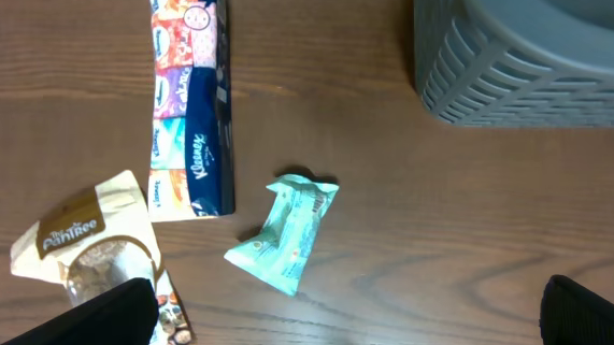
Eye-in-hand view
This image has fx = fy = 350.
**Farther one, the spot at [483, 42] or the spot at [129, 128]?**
The spot at [129, 128] sits farther back.

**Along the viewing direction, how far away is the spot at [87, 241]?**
Maybe 14.8 inches.

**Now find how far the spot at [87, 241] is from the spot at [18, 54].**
Roughly 10.6 inches.

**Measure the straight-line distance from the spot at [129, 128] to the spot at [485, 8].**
Roughly 16.3 inches in a straight line.

